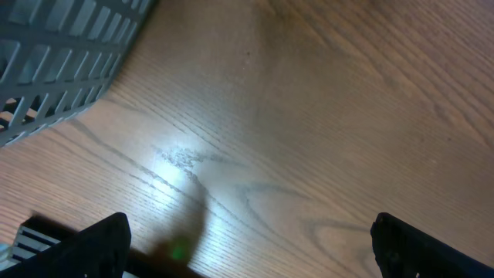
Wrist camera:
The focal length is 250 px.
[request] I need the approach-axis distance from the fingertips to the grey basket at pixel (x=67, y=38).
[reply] Approx. 10.1 centimeters.
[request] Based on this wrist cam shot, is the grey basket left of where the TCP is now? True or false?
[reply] True.
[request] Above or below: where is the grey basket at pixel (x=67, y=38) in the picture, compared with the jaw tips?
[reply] In the picture, the grey basket at pixel (x=67, y=38) is above the jaw tips.
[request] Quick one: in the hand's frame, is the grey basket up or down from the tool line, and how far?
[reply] Go 6.0 centimeters up.
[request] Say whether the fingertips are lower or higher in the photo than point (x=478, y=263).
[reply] In the photo, the fingertips appear higher than point (x=478, y=263).
